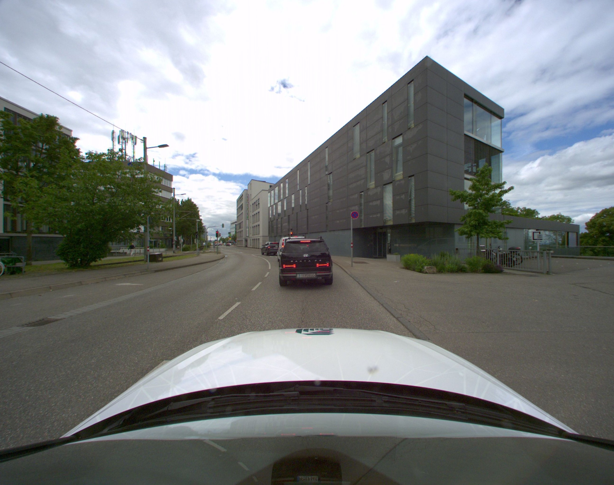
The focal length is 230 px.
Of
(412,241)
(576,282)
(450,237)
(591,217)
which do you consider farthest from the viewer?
(591,217)

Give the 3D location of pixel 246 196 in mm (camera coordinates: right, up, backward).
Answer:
(-20684, 14179, -73781)

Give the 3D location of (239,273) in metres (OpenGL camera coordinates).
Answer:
(-3.72, -1.68, -11.93)

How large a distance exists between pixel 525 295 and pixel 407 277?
3.57 m

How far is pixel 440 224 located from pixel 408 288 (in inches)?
496

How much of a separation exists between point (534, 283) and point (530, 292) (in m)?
2.25

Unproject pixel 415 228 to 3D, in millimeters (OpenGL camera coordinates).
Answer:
(8683, 1063, -19103)

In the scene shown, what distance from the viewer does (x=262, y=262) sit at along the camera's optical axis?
17.7m

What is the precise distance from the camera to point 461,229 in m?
11.6

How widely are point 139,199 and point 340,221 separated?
16.7 meters

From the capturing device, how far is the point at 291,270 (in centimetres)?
741

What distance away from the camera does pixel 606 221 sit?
144 ft

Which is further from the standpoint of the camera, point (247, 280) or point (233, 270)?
point (233, 270)

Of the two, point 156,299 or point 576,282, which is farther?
point 576,282

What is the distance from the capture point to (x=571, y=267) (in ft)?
44.6

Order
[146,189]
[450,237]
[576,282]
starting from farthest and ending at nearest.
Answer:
[450,237] → [146,189] → [576,282]

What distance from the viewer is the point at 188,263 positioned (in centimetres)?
1707

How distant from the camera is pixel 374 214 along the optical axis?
19120 mm

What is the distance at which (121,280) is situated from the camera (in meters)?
9.83

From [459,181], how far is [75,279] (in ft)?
72.0

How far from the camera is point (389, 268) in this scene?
12.1m

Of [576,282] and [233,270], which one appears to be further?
[233,270]

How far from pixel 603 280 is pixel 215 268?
1881cm
